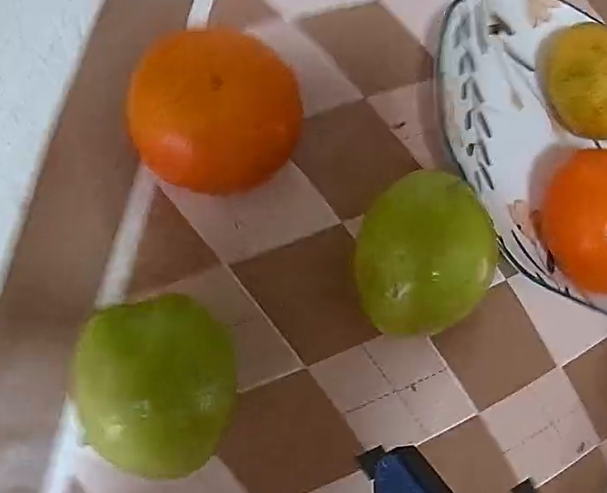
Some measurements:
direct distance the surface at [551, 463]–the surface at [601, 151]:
14cm
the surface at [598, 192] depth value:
20cm
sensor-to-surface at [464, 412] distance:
22cm
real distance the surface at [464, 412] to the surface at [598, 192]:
11cm
